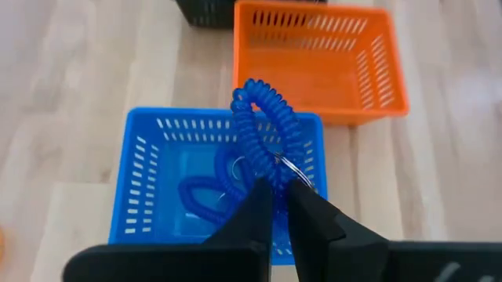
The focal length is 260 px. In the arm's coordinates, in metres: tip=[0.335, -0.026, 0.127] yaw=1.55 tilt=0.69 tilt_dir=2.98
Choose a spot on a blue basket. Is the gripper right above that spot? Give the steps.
Blue basket: at (149, 168)
Where the gripper would land: (247, 211)
Gap right in the picture ≈ -0.088 m
Gap up in the picture ≈ 0.034 m
Picture right, in the arm's axes = (cos(yaw), sin(yaw)) = (cos(1.55), sin(1.55)) = (0.021, 1.000)
Picture up, in the arm's axes = (-sin(yaw), cos(yaw)) = (-1.000, 0.021)
Move = gap right × picture right + gap up × picture up = -0.088 × (0.021, 1.000) + 0.034 × (-1.000, 0.021) = (-0.036, -0.087) m
Target = tip + move = (0.335, -0.026) + (-0.036, -0.087) = (0.299, -0.113) m
Distance to move = √((-0.036)² + (-0.087)²) = 0.094 m
Lined up (within 0.02 m)? 0.094 ≥ 0.02, so no
